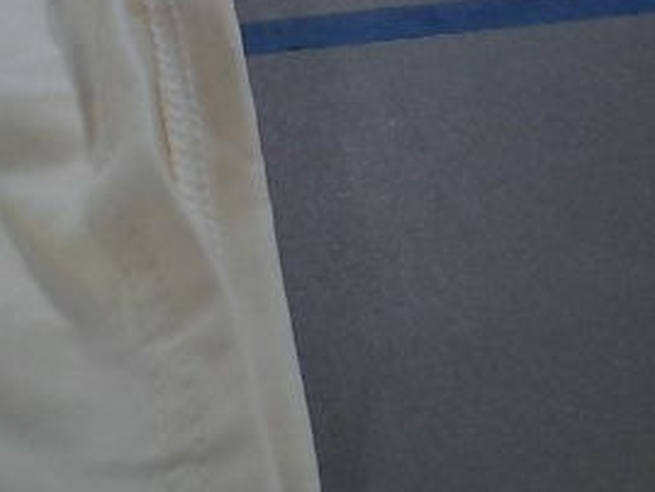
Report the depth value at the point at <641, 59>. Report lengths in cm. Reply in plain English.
The camera sees the point at <641, 59> at a depth of 26.6 cm.

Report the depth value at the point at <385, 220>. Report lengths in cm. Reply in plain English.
The camera sees the point at <385, 220> at a depth of 23.4 cm.

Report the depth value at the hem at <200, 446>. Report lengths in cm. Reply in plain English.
The camera sees the hem at <200, 446> at a depth of 19.6 cm.

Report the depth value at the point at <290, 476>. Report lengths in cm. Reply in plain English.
The camera sees the point at <290, 476> at a depth of 19.5 cm.

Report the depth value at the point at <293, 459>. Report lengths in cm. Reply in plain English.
The camera sees the point at <293, 459> at a depth of 19.7 cm.

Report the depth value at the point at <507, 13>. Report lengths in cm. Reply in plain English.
The camera sees the point at <507, 13> at a depth of 27.1 cm.

